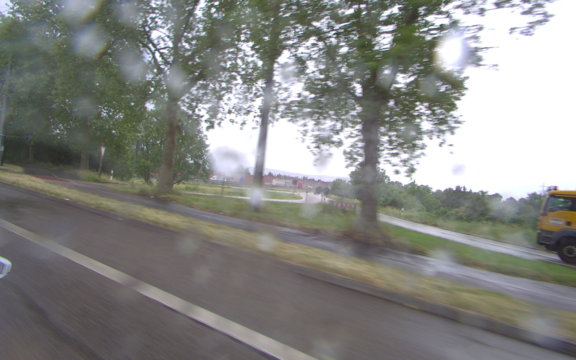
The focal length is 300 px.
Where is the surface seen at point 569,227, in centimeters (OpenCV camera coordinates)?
(1184, 162, 1251)

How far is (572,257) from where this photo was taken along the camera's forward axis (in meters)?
12.4

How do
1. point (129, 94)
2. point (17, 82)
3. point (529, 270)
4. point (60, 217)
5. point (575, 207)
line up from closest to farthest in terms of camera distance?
1. point (60, 217)
2. point (529, 270)
3. point (575, 207)
4. point (129, 94)
5. point (17, 82)

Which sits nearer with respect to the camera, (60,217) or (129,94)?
(60,217)

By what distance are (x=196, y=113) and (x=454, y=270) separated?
51.3 feet

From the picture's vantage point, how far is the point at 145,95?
17713mm

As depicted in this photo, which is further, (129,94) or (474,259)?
(129,94)

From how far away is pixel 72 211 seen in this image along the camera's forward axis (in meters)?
8.54

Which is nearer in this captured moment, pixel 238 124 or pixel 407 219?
pixel 238 124

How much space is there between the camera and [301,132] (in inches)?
580

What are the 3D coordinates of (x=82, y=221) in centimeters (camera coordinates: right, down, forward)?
(-517, 81, 740)

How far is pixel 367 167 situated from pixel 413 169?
3513mm

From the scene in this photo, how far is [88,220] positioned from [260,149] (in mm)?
8279

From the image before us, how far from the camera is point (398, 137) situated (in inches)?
470

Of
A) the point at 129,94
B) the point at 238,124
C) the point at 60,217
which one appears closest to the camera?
the point at 60,217

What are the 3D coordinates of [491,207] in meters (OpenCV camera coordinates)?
(21.30, 1.93, 31.16)

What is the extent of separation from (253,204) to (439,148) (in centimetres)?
897

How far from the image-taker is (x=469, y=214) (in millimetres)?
31983

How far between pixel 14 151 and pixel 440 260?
48800 millimetres

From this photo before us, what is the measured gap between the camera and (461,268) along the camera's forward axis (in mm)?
7581

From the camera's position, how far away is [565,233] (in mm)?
12561

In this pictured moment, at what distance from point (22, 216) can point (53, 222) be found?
0.90 metres

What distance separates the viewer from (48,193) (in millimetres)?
11158
